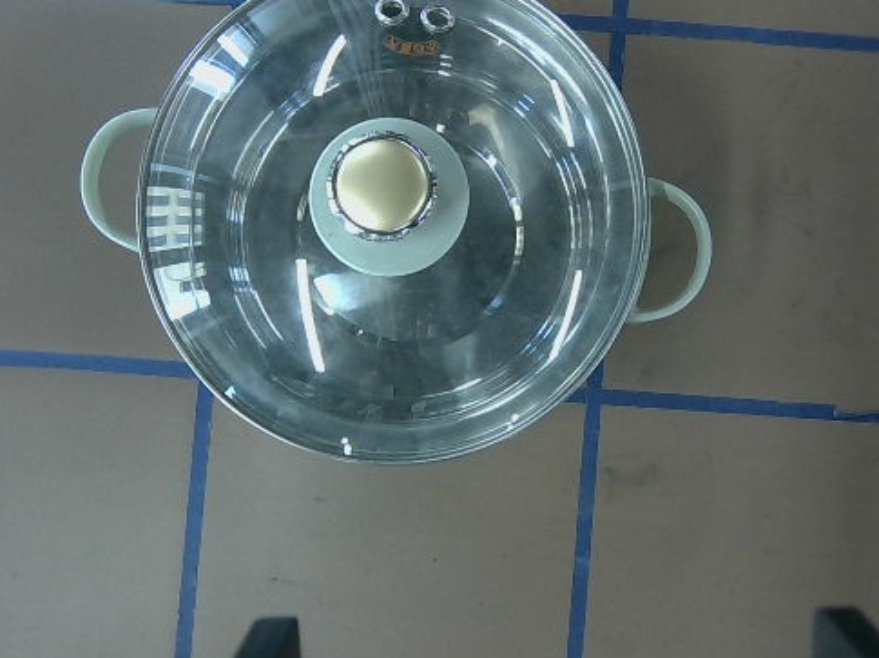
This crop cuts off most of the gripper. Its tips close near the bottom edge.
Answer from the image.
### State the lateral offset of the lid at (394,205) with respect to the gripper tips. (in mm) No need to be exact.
left by 50

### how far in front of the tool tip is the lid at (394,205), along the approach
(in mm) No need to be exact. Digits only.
185

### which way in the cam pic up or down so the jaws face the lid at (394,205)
up

